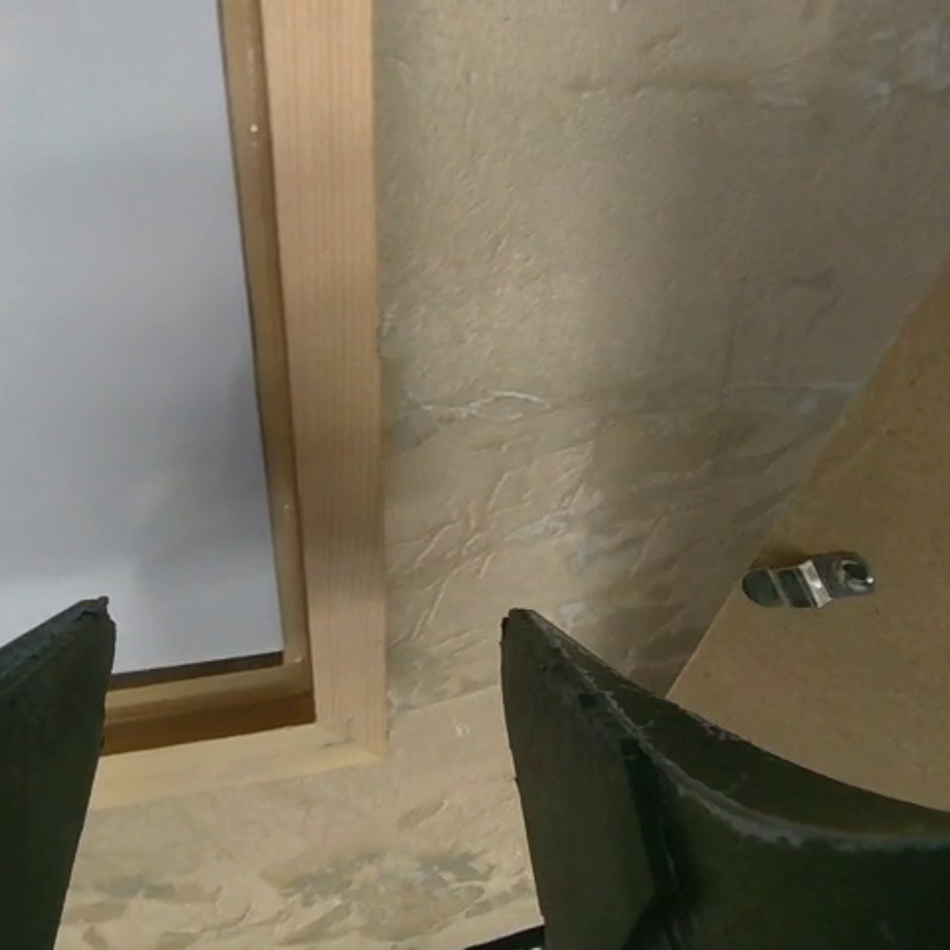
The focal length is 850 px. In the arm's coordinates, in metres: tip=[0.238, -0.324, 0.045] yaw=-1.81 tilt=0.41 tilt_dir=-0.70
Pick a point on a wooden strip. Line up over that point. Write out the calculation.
Wooden strip: pixel (319, 64)
Going straight down, the gripper lands at: (297, 579)
Offset right in the picture ≈ 0.003 m
Offset up in the picture ≈ 0.087 m
Picture right, in the arm's axes = (cos(yaw), sin(yaw)) = (cos(-1.81), sin(-1.81)) = (-0.237, -0.972)
Picture up, in the arm's axes = (-sin(yaw), cos(yaw)) = (0.972, -0.237)
Move = offset right × picture right + offset up × picture up = 0.003 × (-0.237, -0.972) + 0.087 × (0.972, -0.237) = (0.084, -0.024) m
New position = tip + move = (0.238, -0.324) + (0.084, -0.024) = (0.322, -0.348) m
Length of the move = √(0.084² + (-0.024)²) = 0.087 m
Lined up before moving (within 0.02 m)? 0.087 ≥ 0.02, so no
